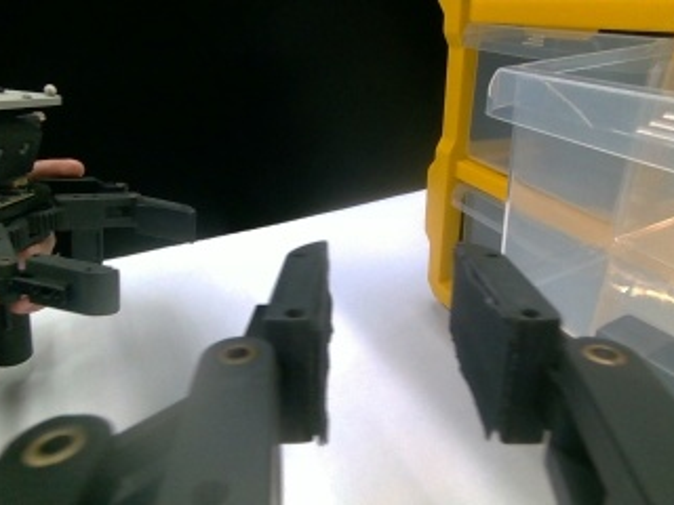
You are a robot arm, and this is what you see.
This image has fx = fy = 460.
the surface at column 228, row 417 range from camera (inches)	2.3
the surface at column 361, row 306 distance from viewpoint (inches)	14.4
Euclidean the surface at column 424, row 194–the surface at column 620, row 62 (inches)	15.5
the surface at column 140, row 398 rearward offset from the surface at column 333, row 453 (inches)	1.7
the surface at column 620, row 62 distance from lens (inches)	6.3
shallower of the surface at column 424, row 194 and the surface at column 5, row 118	surface at column 5, row 118
